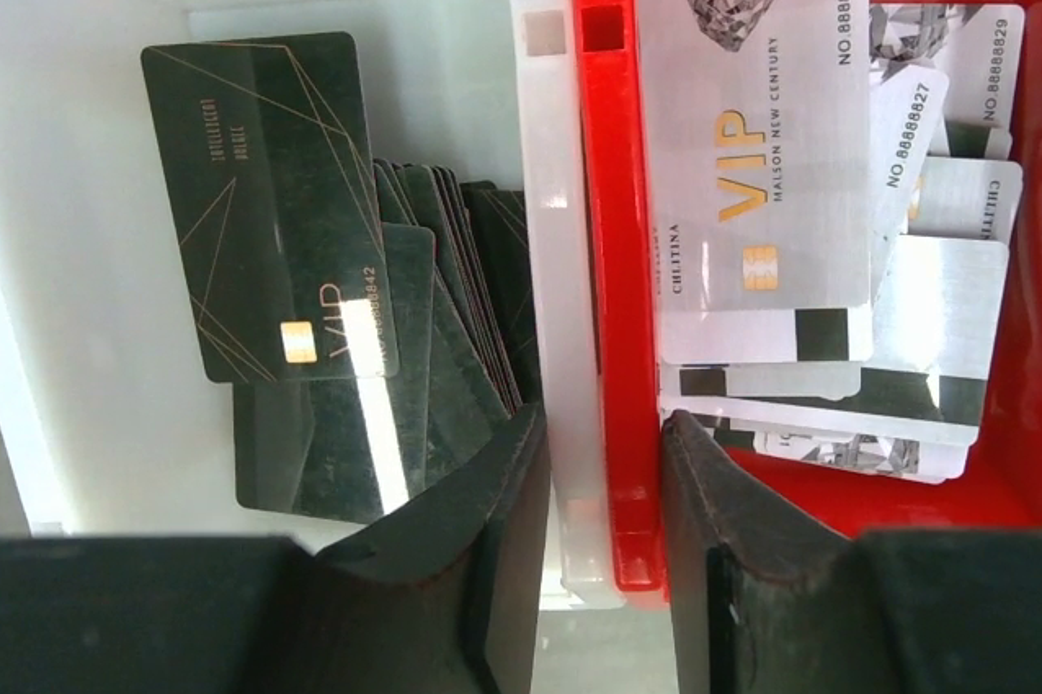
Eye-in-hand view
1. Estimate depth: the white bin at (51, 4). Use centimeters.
roughly 14.3 centimeters
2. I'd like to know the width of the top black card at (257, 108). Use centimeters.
roughly 5.1 centimeters
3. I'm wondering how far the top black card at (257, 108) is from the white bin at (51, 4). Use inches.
roughly 1.6 inches
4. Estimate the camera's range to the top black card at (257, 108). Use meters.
roughly 0.169 meters
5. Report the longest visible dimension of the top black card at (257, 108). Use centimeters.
roughly 8.3 centimeters
